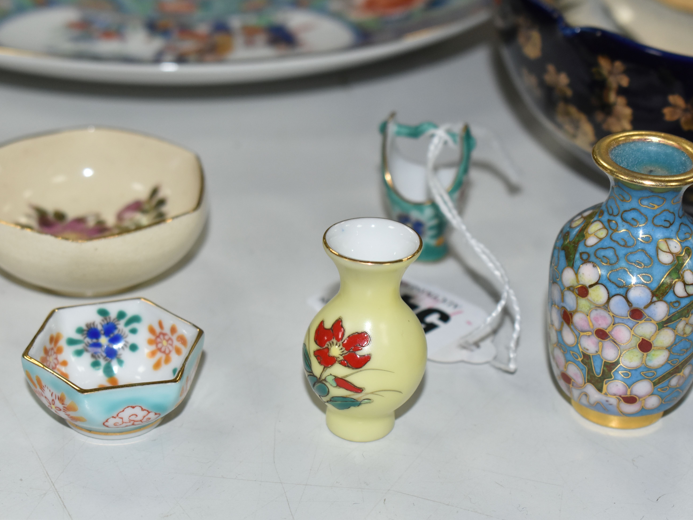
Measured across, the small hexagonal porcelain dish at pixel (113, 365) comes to 2 inches.
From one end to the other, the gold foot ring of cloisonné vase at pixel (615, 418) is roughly 1 inch.
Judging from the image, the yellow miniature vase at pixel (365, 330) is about 2 inches long.
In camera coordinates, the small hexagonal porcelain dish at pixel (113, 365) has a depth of 14 inches.
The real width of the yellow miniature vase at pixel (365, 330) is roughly 1 inch.
